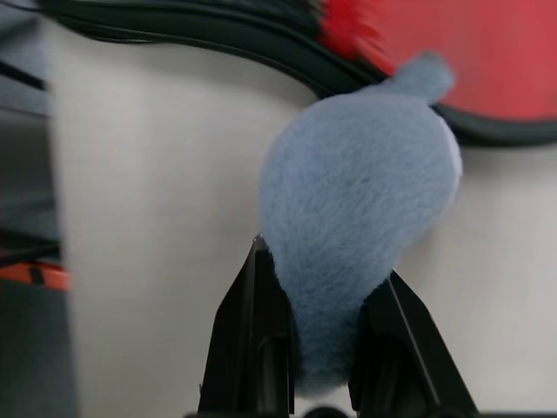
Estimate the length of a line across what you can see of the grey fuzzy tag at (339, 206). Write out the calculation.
Physical size ≈ 3.2 cm
Edges: (265, 163), (407, 246)
Size in the image = √((407 - 265)² + (246 - 163)²) = 164 px
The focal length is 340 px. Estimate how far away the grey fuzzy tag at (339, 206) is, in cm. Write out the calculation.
Distance = focal length · physical size / size in the image = 340 · 3.2 / 164 = 6.6 cm
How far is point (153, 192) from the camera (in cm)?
13.3
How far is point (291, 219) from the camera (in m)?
0.063
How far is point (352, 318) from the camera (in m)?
0.064
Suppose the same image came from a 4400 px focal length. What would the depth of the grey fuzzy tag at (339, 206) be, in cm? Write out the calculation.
Distance = focal length · physical size / size in the image = 4400 · 3.2 / 164 = 85.9 cm
